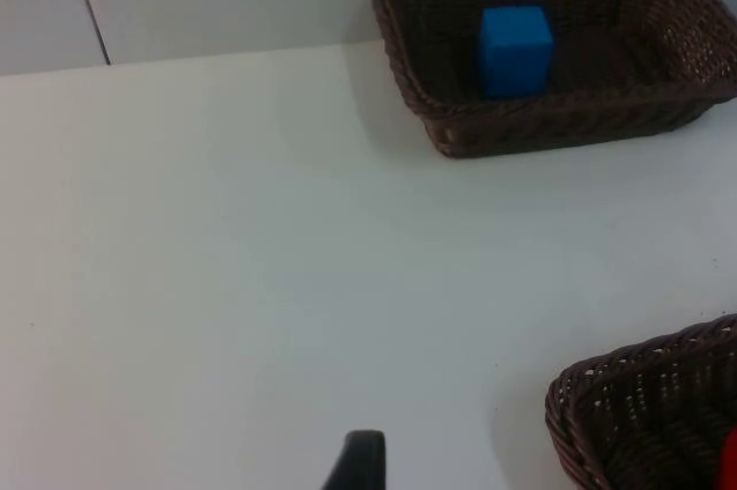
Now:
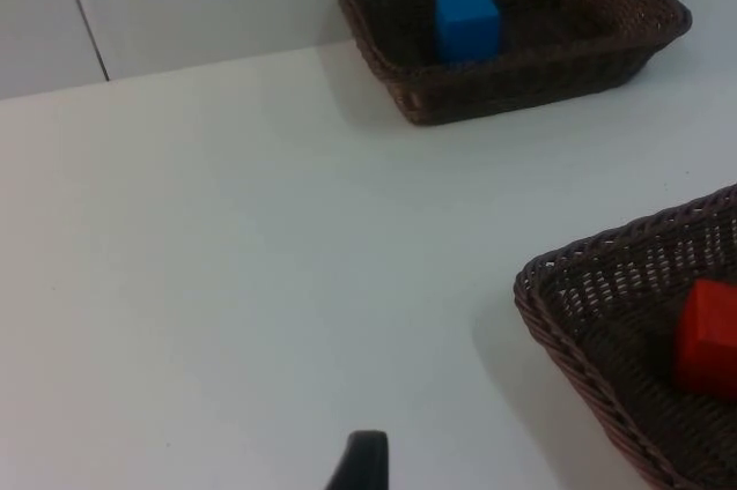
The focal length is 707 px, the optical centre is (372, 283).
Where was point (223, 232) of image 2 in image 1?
[224, 271]
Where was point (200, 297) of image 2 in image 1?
[193, 350]
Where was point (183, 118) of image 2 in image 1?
[189, 120]
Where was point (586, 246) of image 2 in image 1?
[631, 354]
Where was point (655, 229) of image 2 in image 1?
[709, 342]
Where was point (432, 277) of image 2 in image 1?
[450, 351]
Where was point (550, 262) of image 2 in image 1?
[589, 370]
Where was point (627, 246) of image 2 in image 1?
[676, 363]
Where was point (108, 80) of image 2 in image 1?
[108, 64]
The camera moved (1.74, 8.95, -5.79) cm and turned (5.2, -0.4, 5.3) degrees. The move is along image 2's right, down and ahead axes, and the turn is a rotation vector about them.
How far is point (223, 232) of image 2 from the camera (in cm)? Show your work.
Match in image 1: (224, 271)
Lens distortion: small
With the camera's turn undone = (224, 271) rotated by (-5.2, 0.4, -5.3) degrees = (231, 349)
Parallax in y = 349 − 232 = 117 px
Pixels from centre = 349 − 283 = 66 px
Depth = (focal length × move down − pixels from centre × move ahead) / parallax = (707 × 8.95 − 66 × (-5.79)) / 117 = (6327.65 − (-382.14)) / 117 = 6709.79 / 117 = 57.3 cm
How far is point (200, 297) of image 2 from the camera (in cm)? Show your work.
Match in image 1: (193, 350)
Lens distortion: small
With the camera's turn undone = (193, 350) rotated by (-5.2, 0.4, -5.3) degrees = (206, 432)
Parallax in y = 432 − 297 = 135 px
Pixels from centre = 432 − 283 = 149 px
Depth = (focal length × move down − pixels from centre × move ahead) / parallax = (707 × 8.95 − 149 × (-5.79)) / 135 = (6327.65 − (-862.71)) / 135 = 7190.36 / 135 = 53.3 cm
